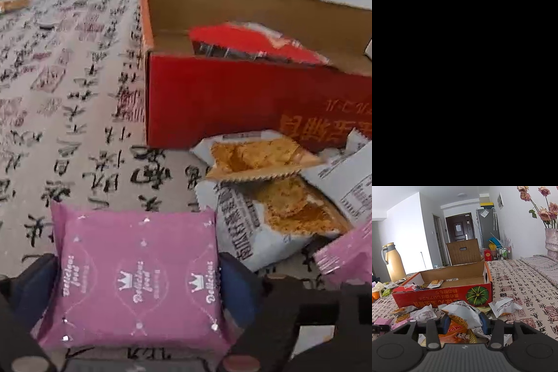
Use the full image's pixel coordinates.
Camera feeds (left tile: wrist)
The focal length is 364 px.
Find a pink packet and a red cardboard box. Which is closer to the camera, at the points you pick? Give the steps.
Pink packet: at (140, 274), depth ≈ 13.3 cm
Red cardboard box: at (290, 109), depth ≈ 21.6 cm
Comparison: 13.3 < 21.6
Closer: pink packet
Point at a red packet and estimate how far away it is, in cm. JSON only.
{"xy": [256, 41], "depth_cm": 19.1}
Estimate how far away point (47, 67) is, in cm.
33.6
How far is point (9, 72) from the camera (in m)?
0.337
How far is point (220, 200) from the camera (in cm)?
19.2
